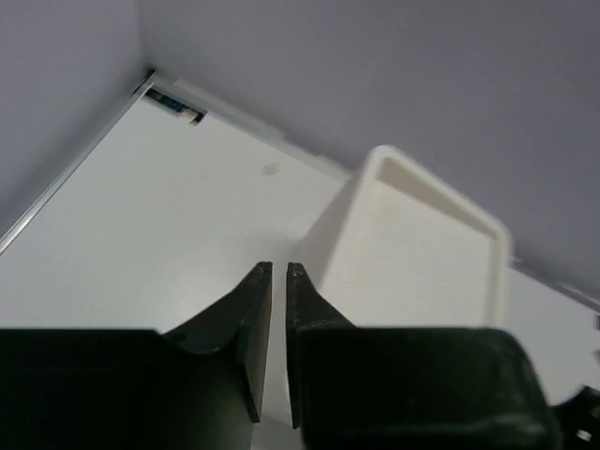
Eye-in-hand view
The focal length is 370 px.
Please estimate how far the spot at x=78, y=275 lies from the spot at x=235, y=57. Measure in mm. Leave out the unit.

412

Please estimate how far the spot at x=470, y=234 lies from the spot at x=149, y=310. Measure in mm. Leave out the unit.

429

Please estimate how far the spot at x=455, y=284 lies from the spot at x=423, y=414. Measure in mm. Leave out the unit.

386

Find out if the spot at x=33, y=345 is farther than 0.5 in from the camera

yes

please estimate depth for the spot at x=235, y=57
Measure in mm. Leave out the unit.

599

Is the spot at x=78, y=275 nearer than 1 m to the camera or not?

yes

